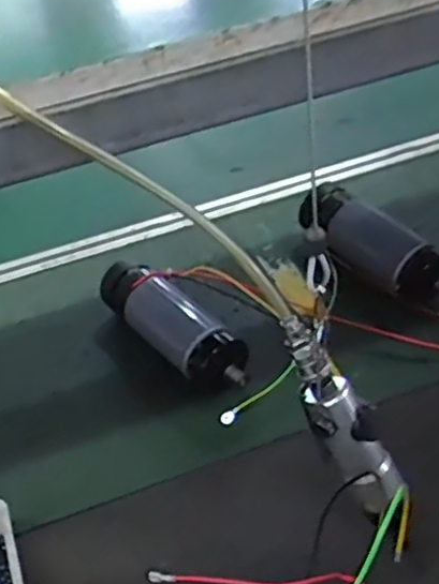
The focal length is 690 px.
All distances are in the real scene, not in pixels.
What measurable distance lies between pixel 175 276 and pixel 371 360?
26.1 cm

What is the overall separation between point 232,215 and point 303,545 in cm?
62.7

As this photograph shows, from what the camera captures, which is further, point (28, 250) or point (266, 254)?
point (28, 250)

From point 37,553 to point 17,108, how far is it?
406 mm

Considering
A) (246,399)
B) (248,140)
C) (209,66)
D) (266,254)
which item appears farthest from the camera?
(248,140)

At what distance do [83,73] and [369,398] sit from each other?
0.504 m

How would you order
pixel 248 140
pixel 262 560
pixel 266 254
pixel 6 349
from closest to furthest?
1. pixel 262 560
2. pixel 6 349
3. pixel 266 254
4. pixel 248 140

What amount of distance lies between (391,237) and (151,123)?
0.546 meters

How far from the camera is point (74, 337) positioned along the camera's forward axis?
0.884m

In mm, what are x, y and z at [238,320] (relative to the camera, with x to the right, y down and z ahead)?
(23, 35, 835)

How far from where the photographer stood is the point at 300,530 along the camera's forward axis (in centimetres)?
59.8

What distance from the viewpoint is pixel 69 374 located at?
0.858 m

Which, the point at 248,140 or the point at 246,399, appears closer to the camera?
the point at 246,399

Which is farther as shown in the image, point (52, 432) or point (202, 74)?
point (52, 432)

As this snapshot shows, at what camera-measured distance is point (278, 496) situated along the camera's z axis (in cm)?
60.9

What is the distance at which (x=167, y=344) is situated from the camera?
0.820 metres

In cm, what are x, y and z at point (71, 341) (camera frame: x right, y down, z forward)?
(-19.0, 6.3, 87.9)

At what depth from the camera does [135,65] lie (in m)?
0.431

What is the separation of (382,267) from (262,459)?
0.387 metres

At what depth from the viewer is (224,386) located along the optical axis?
770mm

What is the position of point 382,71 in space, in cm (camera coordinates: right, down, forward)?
(11.5, -15.5, 51.9)

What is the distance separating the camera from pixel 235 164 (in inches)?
45.52

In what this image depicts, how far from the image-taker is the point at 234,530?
2.014 ft
